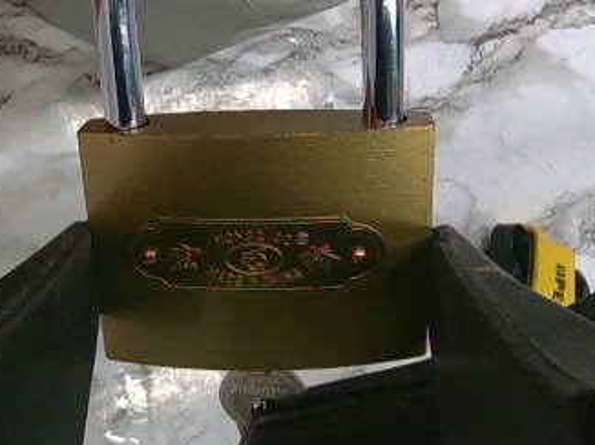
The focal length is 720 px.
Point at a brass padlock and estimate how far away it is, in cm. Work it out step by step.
Pixel: (260, 236)
Edges: (104, 101), (402, 101)
Size in the image = 402 - 104 = 298 px
Real size ≈ 5.5 cm
Distance from the camera = focal length * real size / size in the image = 720 * 5.5 / 298 = 13.3 cm
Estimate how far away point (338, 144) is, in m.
0.129
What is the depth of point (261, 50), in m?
0.298
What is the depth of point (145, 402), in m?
0.268
